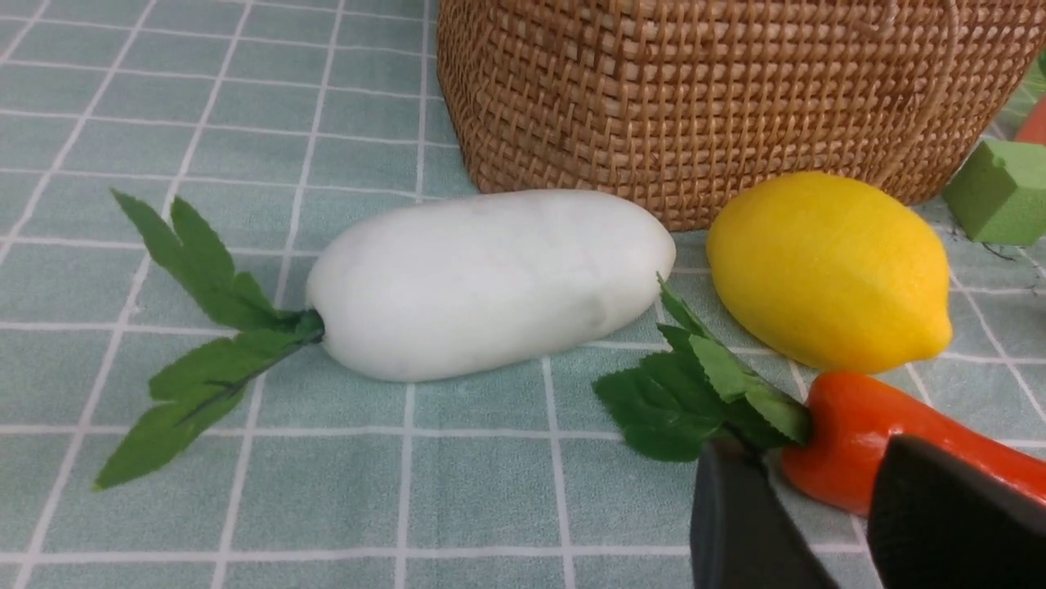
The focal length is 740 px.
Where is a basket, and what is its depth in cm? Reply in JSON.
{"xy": [694, 98], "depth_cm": 27.5}
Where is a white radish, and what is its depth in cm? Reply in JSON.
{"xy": [489, 281], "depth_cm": 22.8}
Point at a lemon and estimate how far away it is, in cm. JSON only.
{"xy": [829, 271], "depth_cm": 24.6}
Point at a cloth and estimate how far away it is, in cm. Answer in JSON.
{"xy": [205, 107], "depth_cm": 33.7}
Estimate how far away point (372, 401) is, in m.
0.239
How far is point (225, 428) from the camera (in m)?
0.224
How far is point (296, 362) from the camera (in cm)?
24.5
